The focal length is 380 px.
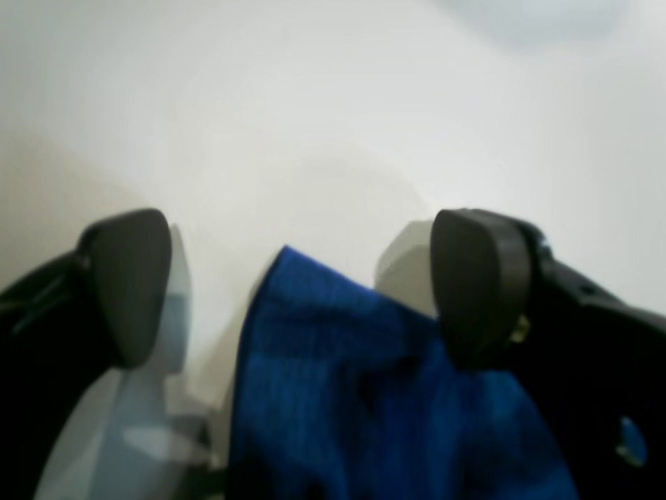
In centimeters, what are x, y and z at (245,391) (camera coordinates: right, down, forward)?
(-2.6, 4.2, 11.0)

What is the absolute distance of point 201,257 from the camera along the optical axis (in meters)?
0.117

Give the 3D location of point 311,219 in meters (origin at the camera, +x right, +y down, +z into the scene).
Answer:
(-0.007, -0.010, 0.120)

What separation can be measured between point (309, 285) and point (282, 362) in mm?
24

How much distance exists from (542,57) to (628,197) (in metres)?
0.053

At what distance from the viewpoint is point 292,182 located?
121 mm

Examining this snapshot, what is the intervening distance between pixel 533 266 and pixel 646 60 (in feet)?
0.372

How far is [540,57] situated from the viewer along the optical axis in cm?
13.0

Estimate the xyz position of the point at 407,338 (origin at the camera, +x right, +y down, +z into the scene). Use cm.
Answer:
(2.1, 2.5, 10.8)

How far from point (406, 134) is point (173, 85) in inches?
3.14

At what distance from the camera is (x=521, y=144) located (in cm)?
12.5

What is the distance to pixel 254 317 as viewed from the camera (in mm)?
113

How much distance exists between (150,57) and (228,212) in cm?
6.1

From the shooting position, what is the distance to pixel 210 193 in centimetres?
11.9

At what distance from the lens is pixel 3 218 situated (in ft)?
0.380

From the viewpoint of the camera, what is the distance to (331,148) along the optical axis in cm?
12.3

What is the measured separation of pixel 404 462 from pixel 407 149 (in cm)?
9.2

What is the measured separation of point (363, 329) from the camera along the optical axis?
11.3 cm
